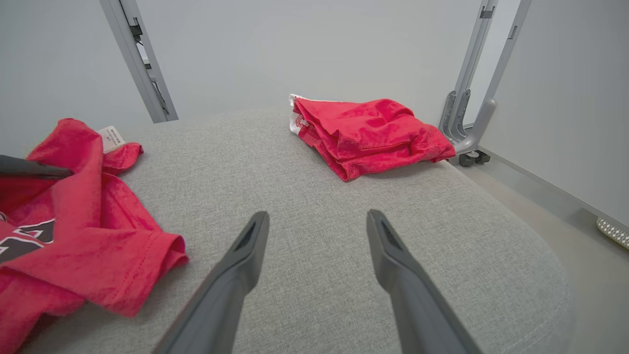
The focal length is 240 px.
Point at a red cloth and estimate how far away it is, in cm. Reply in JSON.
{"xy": [88, 250], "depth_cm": 15.2}
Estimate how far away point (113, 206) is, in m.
0.222
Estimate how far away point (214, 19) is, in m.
0.515
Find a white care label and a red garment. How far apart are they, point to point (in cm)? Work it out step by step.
White care label: pixel (112, 139), depth ≈ 29.6 cm
Red garment: pixel (370, 138), depth ≈ 26.9 cm
Difference in the image plane ≈ 31.8 cm
Depth difference = 29.6 - 26.9 = 2.7 cm
Straight-line distance = √(difference in the image plane² + depth difference²) = √(31.8² + 2.7²) = 31.9 cm
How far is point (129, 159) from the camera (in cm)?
28.3
